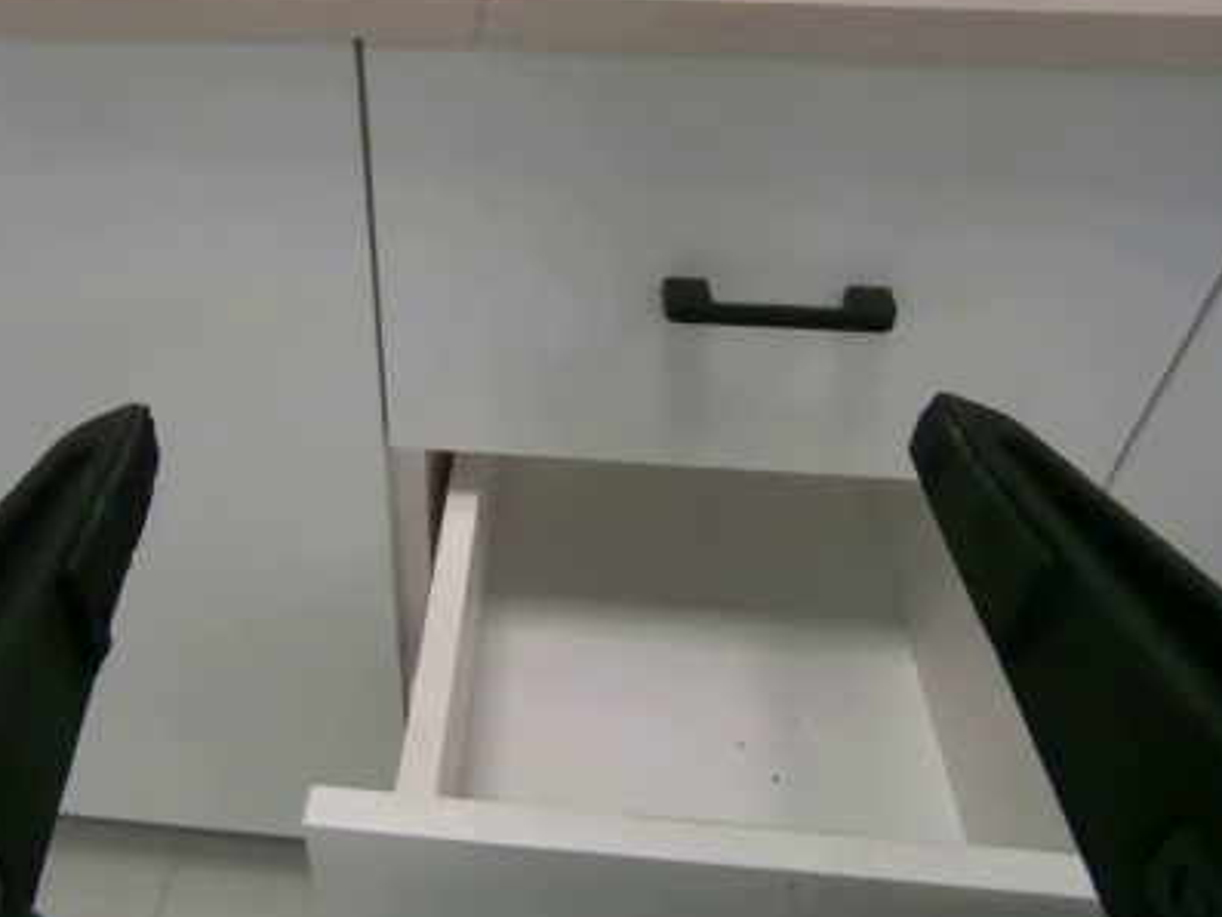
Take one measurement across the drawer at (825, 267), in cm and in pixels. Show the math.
Actual size ≈ 36.3 cm
Edge pixels: (379, 254), (1213, 280)
Size in the image = √((1213 - 379)² + (280 - 254)²) = 834 px
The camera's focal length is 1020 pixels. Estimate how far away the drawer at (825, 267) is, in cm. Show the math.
Depth = focal length × actual size / size in the image = 1020 × 36.3 / 834 = 44.4 cm
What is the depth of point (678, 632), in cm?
65.8
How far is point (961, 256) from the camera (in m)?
0.437
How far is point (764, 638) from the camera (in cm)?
65.4
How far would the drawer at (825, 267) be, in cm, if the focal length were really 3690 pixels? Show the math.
Depth = focal length × actual size / size in the image = 3690 × 36.3 / 834 = 160.6 cm
